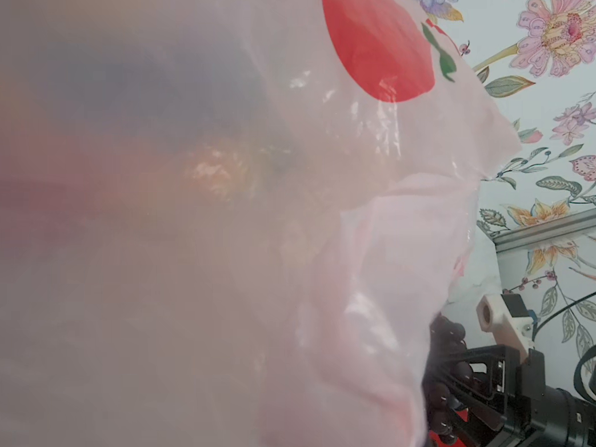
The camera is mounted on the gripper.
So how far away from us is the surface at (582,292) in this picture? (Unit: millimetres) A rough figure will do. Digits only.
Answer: 748
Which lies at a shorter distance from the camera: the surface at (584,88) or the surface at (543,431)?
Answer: surface at (543,431)
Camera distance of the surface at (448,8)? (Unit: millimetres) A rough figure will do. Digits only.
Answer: 473
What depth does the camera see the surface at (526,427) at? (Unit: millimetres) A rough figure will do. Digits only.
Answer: 297
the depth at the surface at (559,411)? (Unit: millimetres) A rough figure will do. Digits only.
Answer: 308
